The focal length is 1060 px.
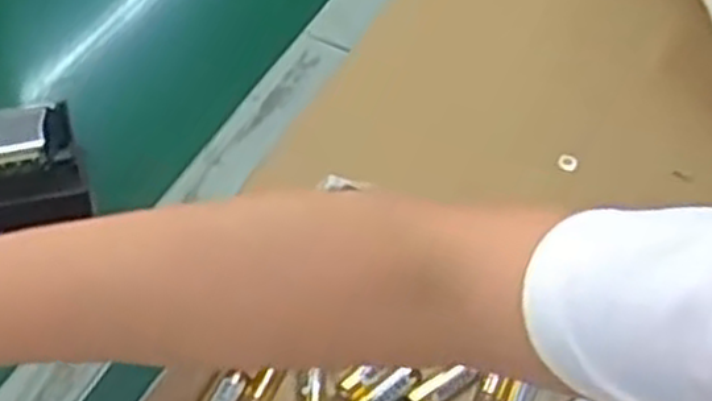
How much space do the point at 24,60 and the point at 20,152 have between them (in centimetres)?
110.9

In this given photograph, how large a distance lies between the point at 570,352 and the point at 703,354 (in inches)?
1.78

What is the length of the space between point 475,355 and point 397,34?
0.425 m

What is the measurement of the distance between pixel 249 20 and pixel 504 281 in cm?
112.9

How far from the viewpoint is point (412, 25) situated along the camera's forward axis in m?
0.831

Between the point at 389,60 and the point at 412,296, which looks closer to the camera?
the point at 412,296

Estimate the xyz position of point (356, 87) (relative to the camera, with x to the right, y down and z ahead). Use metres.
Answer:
(0.000, -0.086, 0.809)

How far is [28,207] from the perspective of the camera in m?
0.608

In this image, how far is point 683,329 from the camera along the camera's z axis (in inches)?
14.52

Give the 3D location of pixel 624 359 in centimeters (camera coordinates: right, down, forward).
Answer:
(9.2, 5.5, 38.1)

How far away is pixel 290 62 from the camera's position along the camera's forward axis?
0.744 m

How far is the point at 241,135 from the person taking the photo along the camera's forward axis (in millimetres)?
699

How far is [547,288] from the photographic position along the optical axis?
38.9 cm

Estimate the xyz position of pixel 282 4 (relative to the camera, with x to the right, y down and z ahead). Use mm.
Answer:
(-104, -278, 1491)

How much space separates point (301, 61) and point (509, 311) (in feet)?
1.162

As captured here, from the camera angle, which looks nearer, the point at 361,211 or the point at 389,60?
the point at 361,211

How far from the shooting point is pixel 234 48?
5.067 ft

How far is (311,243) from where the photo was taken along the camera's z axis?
0.431 m

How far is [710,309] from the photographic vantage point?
1.192 ft

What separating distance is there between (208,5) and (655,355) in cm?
117.9
